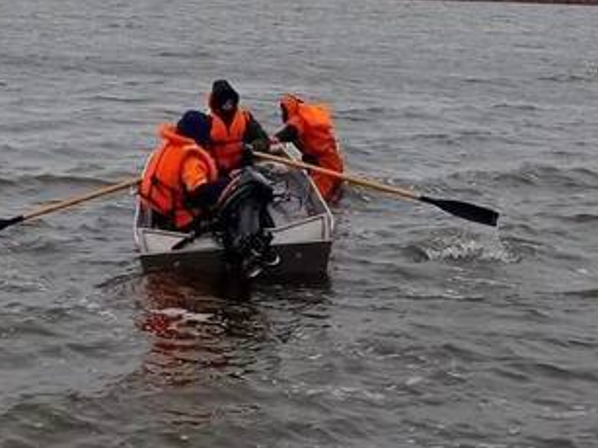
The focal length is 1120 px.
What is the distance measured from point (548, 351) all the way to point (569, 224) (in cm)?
478

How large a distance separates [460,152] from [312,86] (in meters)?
8.91

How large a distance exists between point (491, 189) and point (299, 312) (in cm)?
643

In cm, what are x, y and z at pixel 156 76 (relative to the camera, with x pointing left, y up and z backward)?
(359, 372, -2788)

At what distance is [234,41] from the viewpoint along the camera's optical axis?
128 feet

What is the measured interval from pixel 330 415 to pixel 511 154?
1162cm

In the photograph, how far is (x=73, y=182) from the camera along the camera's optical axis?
48.5 ft

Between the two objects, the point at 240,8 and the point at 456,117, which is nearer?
the point at 456,117

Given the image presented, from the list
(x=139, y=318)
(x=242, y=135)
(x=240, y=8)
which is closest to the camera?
(x=139, y=318)

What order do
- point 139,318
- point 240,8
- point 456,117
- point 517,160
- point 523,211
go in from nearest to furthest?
point 139,318
point 523,211
point 517,160
point 456,117
point 240,8

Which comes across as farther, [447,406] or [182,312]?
[182,312]

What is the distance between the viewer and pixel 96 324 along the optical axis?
903cm

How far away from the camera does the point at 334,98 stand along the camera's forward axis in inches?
980

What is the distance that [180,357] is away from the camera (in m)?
8.41

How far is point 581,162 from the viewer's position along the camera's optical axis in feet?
58.8

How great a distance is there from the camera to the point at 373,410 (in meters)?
7.71

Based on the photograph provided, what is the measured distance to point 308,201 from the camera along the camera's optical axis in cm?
1199

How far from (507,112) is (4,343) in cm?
1723

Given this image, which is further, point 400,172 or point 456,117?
point 456,117

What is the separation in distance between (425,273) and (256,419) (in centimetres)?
404

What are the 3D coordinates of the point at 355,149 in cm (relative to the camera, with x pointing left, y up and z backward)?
(-91, 123, -1841)

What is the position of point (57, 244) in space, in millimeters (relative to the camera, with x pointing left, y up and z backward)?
(2533, -221, -11567)

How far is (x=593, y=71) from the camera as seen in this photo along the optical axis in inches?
1313
